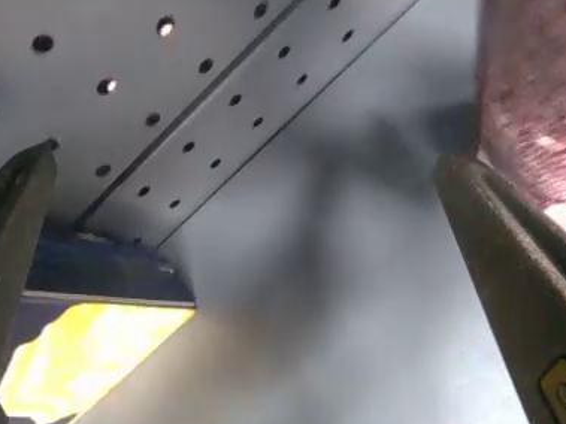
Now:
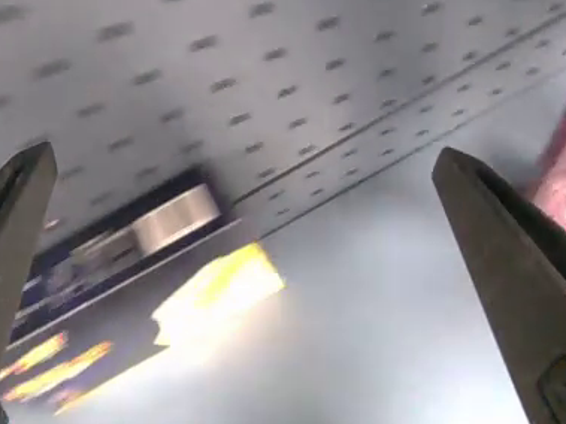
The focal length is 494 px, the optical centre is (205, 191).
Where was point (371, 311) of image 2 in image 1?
[325, 323]
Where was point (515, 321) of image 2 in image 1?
on the gripper
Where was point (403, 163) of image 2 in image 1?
[338, 86]
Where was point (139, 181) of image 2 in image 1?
out of view
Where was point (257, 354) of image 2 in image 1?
[184, 412]
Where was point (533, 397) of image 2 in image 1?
on the gripper
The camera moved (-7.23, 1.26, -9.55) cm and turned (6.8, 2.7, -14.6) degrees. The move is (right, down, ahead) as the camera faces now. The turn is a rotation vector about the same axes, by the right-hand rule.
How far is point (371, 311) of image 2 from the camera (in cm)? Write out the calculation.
In image 1: (325, 323)
Lens distortion: small
With the camera's turn undone = (325, 323) rotated by (-6.8, -2.7, 14.6) degrees = (260, 411)
Parallax in x = 260 − 371 = -111 px
Pixels from centre = 260 − 205 = 55 px
Depth = (focal length × move right − pixels from centre × move ahead) ÷ parallax = (494 × (-7.23) − 55 × (-9.55)) ÷ (-111) = (-3571.62 − (-525.25)) ÷ (-111) = -3046.37 ÷ (-111) = 27.4 cm
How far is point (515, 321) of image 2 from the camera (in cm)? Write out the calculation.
In image 1: it moves with the camera, so can't triangulate
Depth ≈ 9.1 cm
